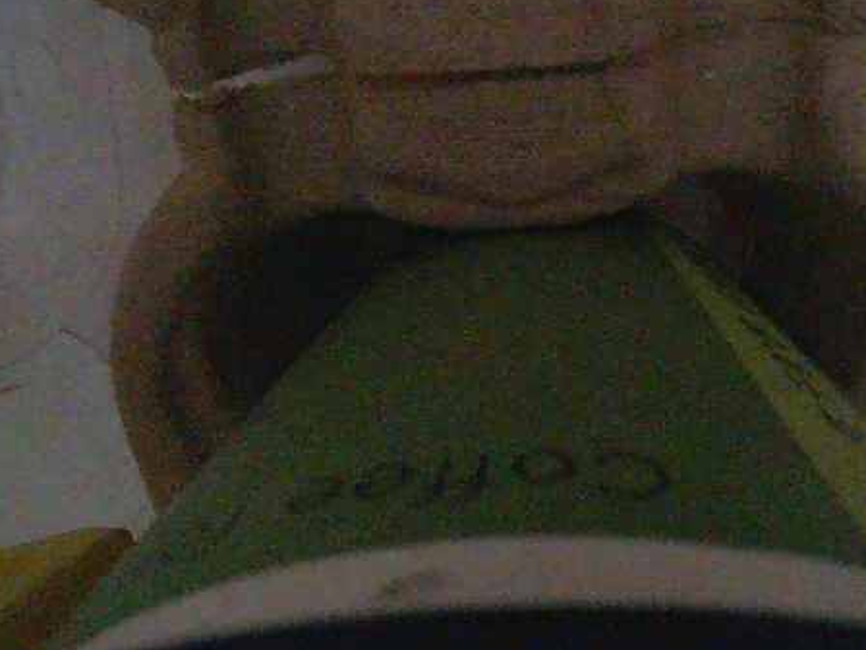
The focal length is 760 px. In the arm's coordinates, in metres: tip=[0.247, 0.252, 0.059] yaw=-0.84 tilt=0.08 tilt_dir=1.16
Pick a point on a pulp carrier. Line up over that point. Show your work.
Pulp carrier: pixel (549, 28)
Where the gripper would land: (525, 388)
Error right in the image ~ 0.002 m
Error up in the image ~ 0.062 m
Image right, in the arm's axes = (cos(yaw), sin(yaw)) = (cos(-0.84), sin(-0.84)) = (0.667, -0.745)
Image up, in the arm's axes = (-sin(yaw), cos(yaw)) = (0.745, 0.667)
Move = error right * image right + error up * image up = 0.002 * (0.667, -0.745) + 0.062 * (0.745, 0.667) = (0.048, 0.040) m
Target = tip + move = (0.247, 0.252) + (0.048, 0.040) = (0.295, 0.292) m
Distance to move = sqrt(0.048**2 + 0.040**2) = 0.062 m
Already lined up (within 0.02 m)? 0.062 >= 0.02, so no
